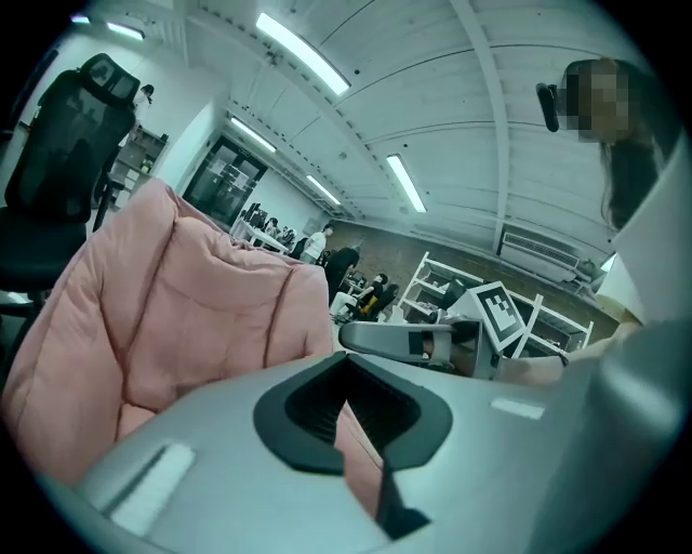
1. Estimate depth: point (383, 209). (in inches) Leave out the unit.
167.2
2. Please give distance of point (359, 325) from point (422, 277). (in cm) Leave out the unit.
355.4
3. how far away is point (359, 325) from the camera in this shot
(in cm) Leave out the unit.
14.0
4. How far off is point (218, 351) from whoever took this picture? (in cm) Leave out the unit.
34.7
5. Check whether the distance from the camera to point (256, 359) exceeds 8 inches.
yep
